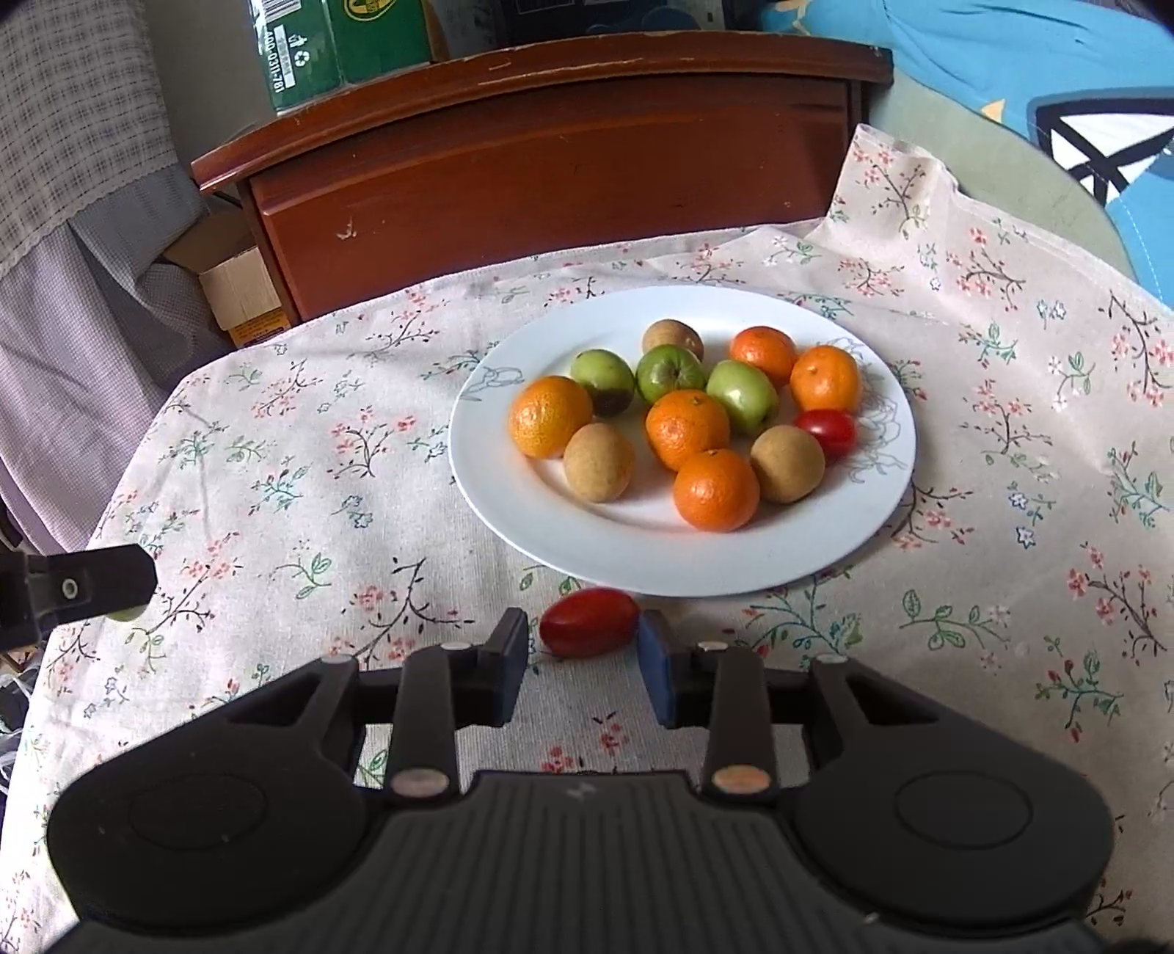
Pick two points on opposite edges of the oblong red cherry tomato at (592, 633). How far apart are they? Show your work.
Real size ≈ 2.1 cm
Edge pixels: (580, 591), (599, 656)
Size in pixels = sqrt((599 - 580)^2 + (656 - 591)^2) = 68 px
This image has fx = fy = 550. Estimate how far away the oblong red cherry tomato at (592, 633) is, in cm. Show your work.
Distance from the camera = focal length * real size / size in pixels = 550 * 2.1 / 68 = 17.0 cm
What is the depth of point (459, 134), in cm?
28.6
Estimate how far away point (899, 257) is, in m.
0.31
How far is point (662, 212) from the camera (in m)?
0.35
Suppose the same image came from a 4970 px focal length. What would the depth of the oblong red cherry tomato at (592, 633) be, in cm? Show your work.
Distance from the camera = focal length * real size / size in pixels = 4970 * 2.1 / 68 = 153.5 cm
